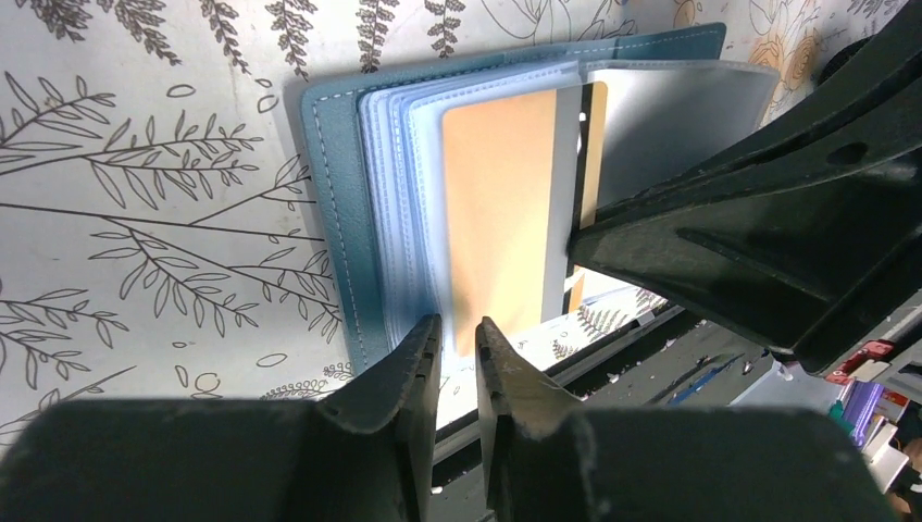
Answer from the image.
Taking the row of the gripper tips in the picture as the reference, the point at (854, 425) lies below it.
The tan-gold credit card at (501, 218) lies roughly 37 mm from the fingertips.
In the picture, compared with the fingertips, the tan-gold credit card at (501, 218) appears higher.
